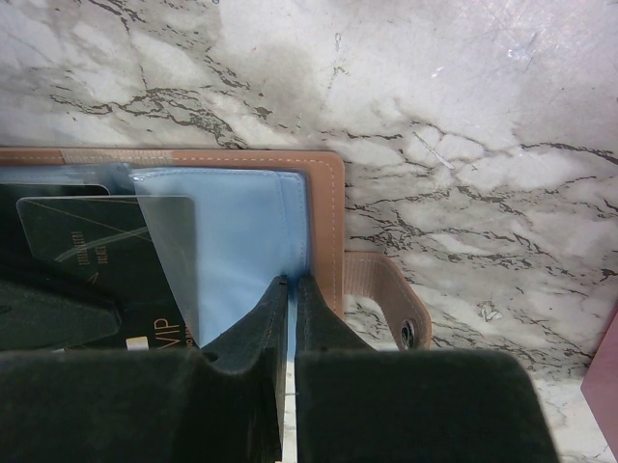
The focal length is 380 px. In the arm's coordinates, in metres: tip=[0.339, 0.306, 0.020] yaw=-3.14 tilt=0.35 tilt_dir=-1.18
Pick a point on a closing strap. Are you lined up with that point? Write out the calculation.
Closing strap: at (372, 275)
Where the gripper would land: (297, 283)
Offset right in the picture ≈ 0.029 m
Offset up in the picture ≈ 0.002 m
Picture right, in the arm's axes = (cos(yaw), sin(yaw)) = (cos(-3.14), sin(-3.14)) = (-1.000, -0.002)
Picture up, in the arm's axes = (-sin(yaw), cos(yaw)) = (0.002, -1.000)
Move = offset right * picture right + offset up * picture up = 0.029 * (-1.000, -0.002) + 0.002 * (0.002, -1.000) = (-0.029, -0.002) m
New position = tip + move = (0.339, 0.306) + (-0.029, -0.002) = (0.310, 0.304) m
Distance to move = sqrt((-0.029)^2 + (-0.002)^2) = 0.029 m
Lined up (within 0.02 m)? 0.029 >= 0.02, so no
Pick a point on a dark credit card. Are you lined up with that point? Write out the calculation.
Dark credit card: at (98, 238)
Where the gripper would land: (297, 283)
Offset right in the picture ≈ -0.072 m
Offset up in the picture ≈ 0.021 m
Picture right, in the arm's axes = (cos(yaw), sin(yaw)) = (cos(-3.14), sin(-3.14)) = (-1.000, -0.002)
Picture up, in the arm's axes = (-sin(yaw), cos(yaw)) = (0.002, -1.000)
Move = offset right * picture right + offset up * picture up = -0.072 * (-1.000, -0.002) + 0.021 * (0.002, -1.000) = (0.072, -0.021) m
New position = tip + move = (0.339, 0.306) + (0.072, -0.021) = (0.411, 0.285) m
Distance to move = sqrt(0.072^2 + (-0.021)^2) = 0.075 m
Lined up (within 0.02 m)? 0.075 >= 0.02, so no
